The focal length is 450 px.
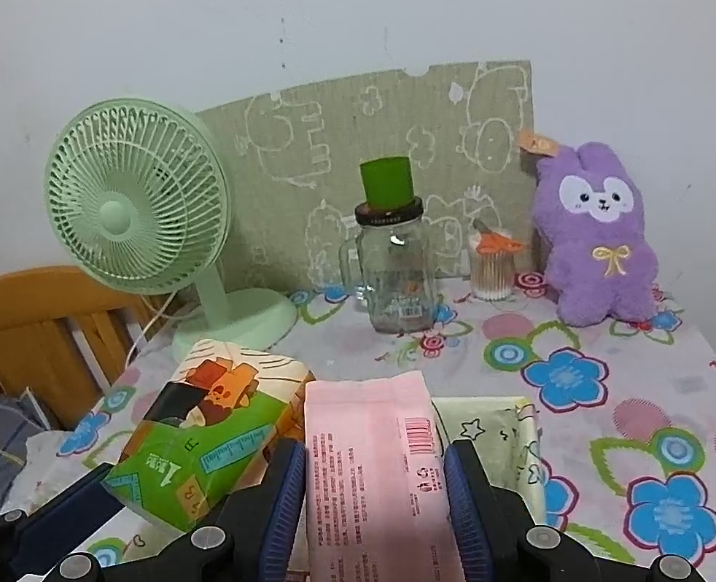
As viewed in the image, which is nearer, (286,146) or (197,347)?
(197,347)

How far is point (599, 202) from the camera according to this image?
1.427ft

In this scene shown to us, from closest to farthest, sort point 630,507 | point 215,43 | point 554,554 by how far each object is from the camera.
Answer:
point 554,554 < point 630,507 < point 215,43

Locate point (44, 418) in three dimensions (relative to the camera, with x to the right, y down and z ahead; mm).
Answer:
(-722, 267, 816)

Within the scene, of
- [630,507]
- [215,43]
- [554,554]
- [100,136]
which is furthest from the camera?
[215,43]

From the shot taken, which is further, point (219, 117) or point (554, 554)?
point (219, 117)

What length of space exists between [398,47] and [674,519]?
54.8 centimetres

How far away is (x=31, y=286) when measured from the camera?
2.306ft

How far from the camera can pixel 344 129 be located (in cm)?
54.7

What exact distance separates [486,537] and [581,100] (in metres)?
0.554

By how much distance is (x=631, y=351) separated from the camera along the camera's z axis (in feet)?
1.266

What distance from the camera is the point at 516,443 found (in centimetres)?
21.7

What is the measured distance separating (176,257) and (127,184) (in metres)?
0.089

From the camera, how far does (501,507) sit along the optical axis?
0.083m

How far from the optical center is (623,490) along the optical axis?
9.96 inches

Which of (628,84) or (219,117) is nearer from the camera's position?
(628,84)

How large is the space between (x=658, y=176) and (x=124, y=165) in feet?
2.048

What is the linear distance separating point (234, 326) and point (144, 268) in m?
0.156

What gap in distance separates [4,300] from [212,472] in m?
0.936

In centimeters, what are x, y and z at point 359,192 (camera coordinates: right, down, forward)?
(0.1, -13.0, 58.2)

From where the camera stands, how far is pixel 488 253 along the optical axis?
0.471 m

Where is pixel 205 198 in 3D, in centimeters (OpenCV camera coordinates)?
(-14.3, -9.0, 40.2)

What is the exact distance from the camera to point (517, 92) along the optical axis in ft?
1.602
